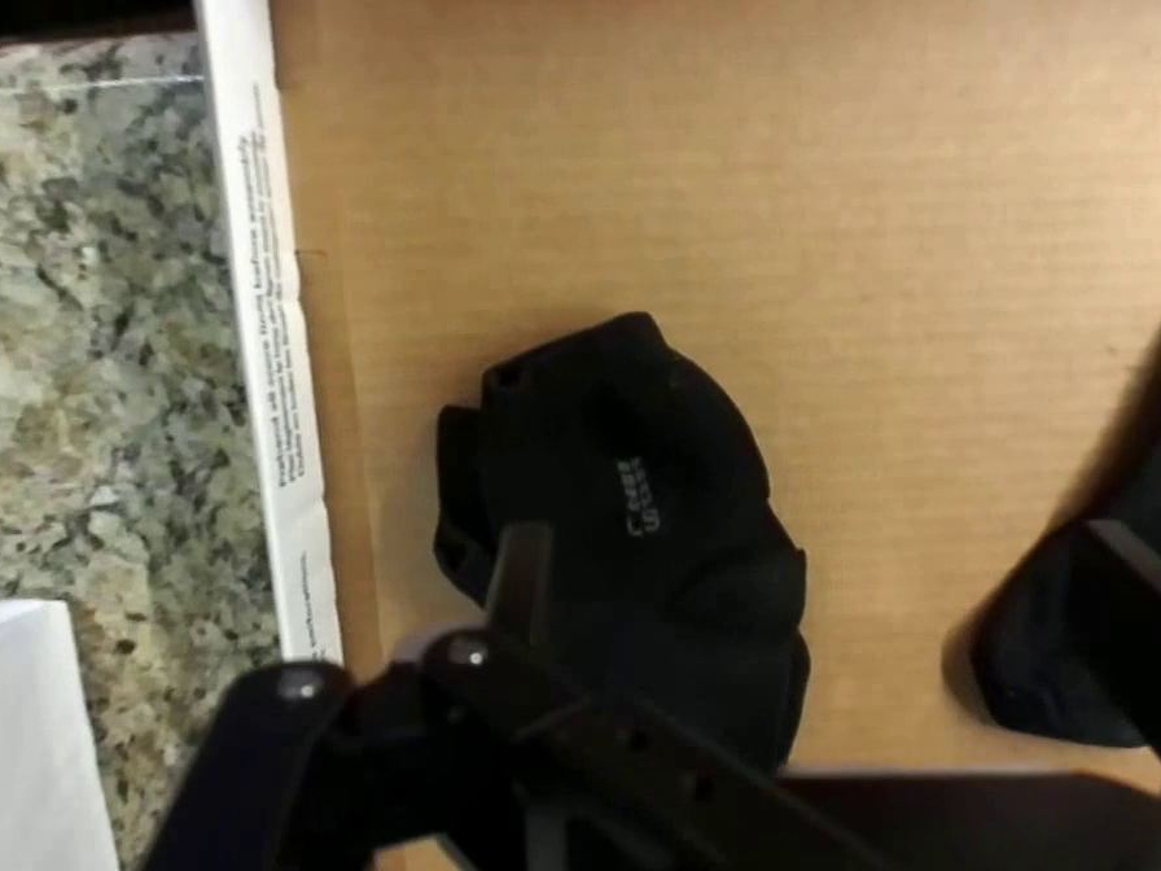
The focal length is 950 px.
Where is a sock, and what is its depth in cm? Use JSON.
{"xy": [601, 445], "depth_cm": 27.2}
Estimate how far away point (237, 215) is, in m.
0.25
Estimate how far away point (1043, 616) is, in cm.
30.8
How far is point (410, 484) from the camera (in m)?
0.29
